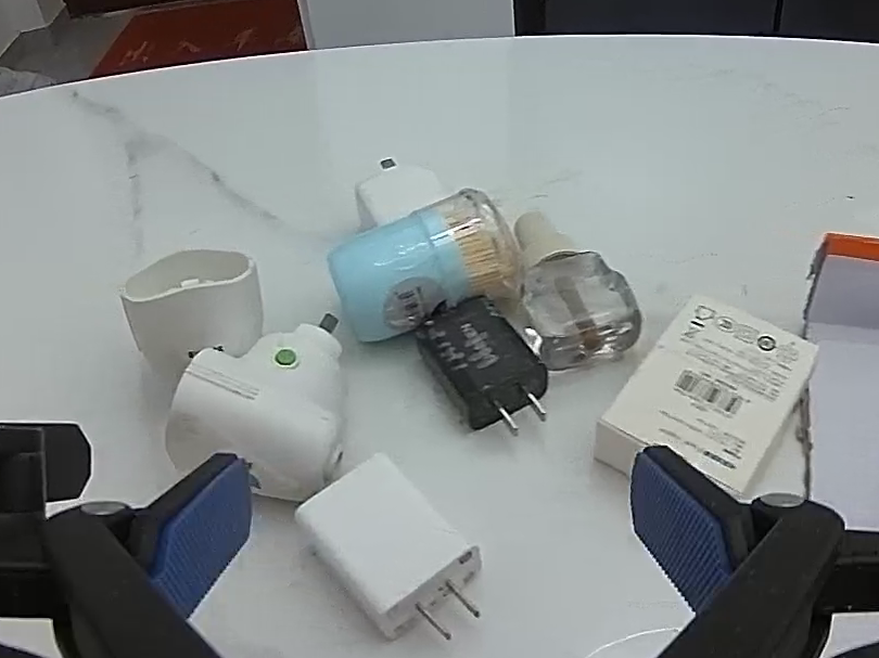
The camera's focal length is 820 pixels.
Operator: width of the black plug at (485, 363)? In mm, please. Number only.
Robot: 36
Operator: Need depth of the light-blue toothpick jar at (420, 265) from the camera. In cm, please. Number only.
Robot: 31.7
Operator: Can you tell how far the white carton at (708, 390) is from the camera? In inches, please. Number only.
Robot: 10.9
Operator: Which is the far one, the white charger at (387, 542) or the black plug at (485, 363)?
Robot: black plug
